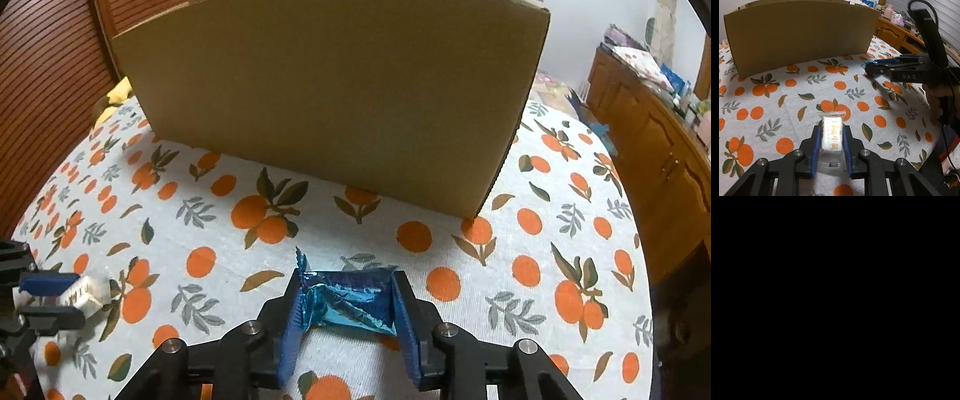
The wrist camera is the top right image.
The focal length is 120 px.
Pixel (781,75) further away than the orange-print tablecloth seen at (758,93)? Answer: yep
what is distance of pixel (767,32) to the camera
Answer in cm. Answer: 14.0 centimetres
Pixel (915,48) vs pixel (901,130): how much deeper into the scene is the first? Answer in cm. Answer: 87.3 centimetres
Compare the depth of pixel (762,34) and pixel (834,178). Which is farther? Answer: pixel (762,34)
